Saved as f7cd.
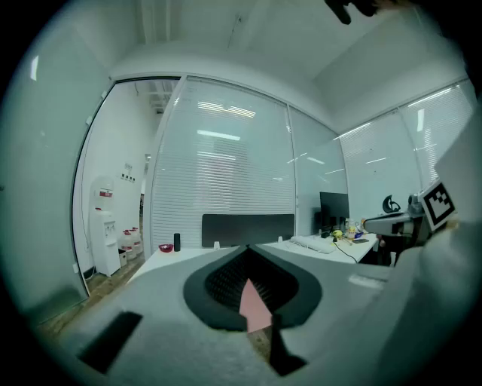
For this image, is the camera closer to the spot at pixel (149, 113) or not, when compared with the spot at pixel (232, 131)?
no
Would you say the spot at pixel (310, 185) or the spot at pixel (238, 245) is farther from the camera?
the spot at pixel (310, 185)
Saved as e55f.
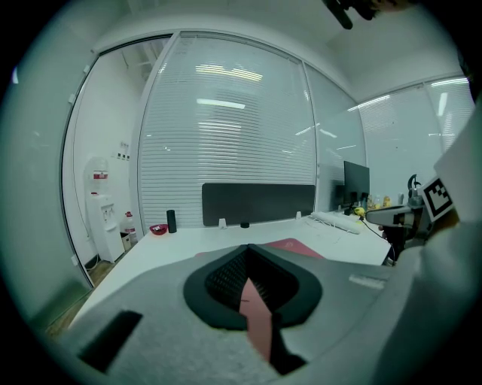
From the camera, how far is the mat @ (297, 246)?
42.6 cm
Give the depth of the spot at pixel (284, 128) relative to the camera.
71.2 cm
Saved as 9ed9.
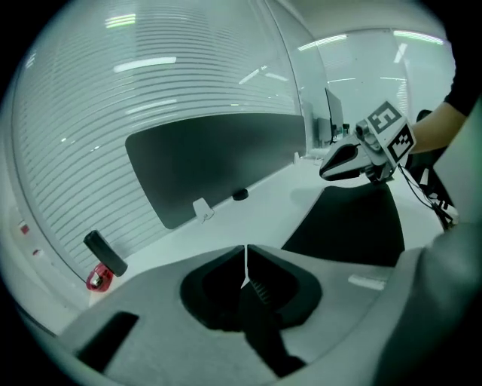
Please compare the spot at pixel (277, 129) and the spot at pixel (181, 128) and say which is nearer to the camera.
the spot at pixel (181, 128)
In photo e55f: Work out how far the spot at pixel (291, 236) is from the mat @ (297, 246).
10.4 cm
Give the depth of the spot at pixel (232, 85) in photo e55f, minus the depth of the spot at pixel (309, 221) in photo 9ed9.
37.0 cm
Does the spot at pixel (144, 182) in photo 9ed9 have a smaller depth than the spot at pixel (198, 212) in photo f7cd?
yes
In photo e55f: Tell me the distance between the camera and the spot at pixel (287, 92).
69.8 cm
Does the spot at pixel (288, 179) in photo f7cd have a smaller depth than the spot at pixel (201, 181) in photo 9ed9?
no
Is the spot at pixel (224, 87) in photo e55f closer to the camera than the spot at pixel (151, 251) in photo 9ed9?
no
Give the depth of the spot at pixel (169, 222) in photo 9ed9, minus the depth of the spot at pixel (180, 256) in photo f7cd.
-32.2 cm
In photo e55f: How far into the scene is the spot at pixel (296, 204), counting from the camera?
75.3 cm
